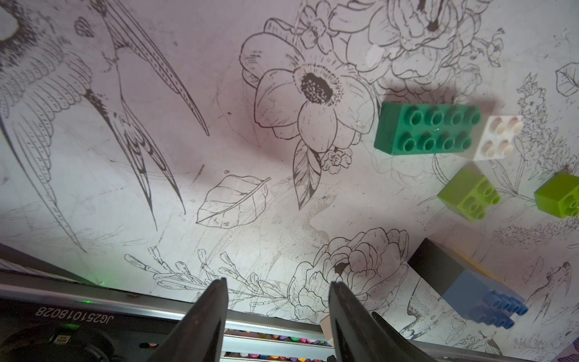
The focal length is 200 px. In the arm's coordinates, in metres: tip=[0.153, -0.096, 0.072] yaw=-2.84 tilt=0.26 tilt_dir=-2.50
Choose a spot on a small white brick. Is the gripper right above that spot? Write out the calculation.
Small white brick: at (493, 133)
Going straight down, the gripper lands at: (259, 215)
Error right in the image: about 0.172 m
Error up in the image: about 0.054 m
Image right, in the arm's axes = (cos(yaw), sin(yaw)) = (cos(-2.84), sin(-2.84)) = (-0.955, -0.297)
Image up, in the arm's axes = (-sin(yaw), cos(yaw)) = (0.297, -0.955)
Move = error right * image right + error up * image up = 0.172 * (-0.955, -0.297) + 0.054 * (0.297, -0.955) = (-0.148, -0.103) m
Target = tip + move = (0.153, -0.096) + (-0.148, -0.103) = (0.005, -0.199) m
Distance to move = sqrt((-0.148)^2 + (-0.103)^2) = 0.180 m
Lined up (within 0.02 m)? 0.180 >= 0.02, so no
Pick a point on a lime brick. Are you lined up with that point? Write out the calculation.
Lime brick: at (469, 194)
Going straight down, the gripper lands at: (259, 215)
Error right in the image: about 0.175 m
Error up in the image: about 0.006 m
Image right, in the arm's axes = (cos(yaw), sin(yaw)) = (cos(-2.84), sin(-2.84)) = (-0.955, -0.297)
Image up, in the arm's axes = (-sin(yaw), cos(yaw)) = (0.297, -0.955)
Move = error right * image right + error up * image up = 0.175 * (-0.955, -0.297) + 0.006 * (0.297, -0.955) = (-0.165, -0.058) m
Target = tip + move = (0.153, -0.096) + (-0.165, -0.058) = (-0.012, -0.154) m
Distance to move = sqrt((-0.165)^2 + (-0.058)^2) = 0.175 m
Lined up (within 0.02 m)? 0.175 >= 0.02, so no
